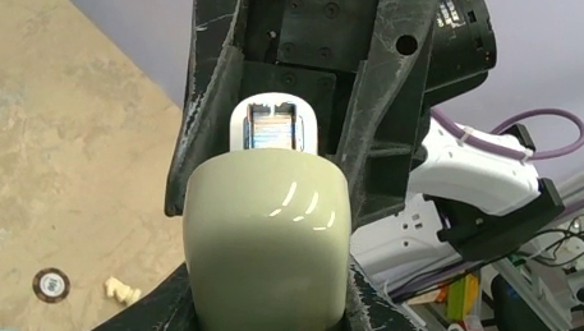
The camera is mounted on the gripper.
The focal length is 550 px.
Depth of point [129, 252] from the viewer in mm?
696 millimetres.
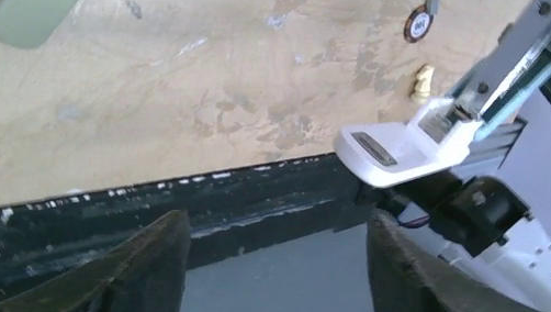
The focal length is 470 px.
Depth of point [313, 1] from the viewer in mm?
374 millimetres.
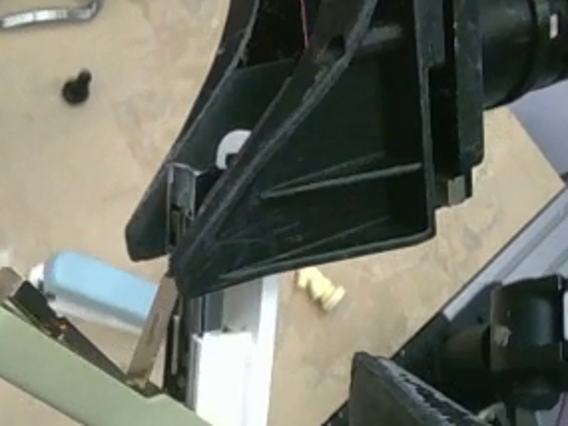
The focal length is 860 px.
Depth of point [260, 210] from the viewer in mm?
249 millimetres.
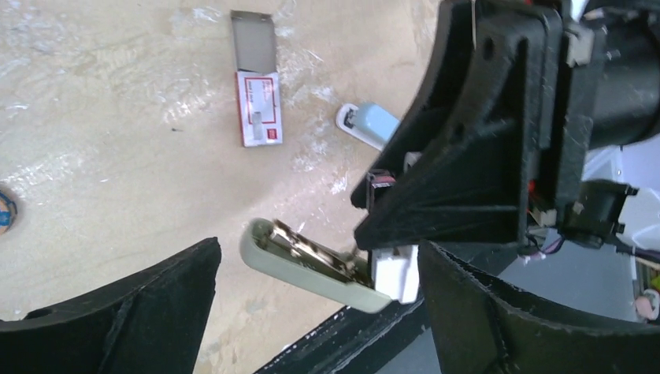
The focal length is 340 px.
Depth of point [237, 144] from the viewer in mm?
329 millimetres.
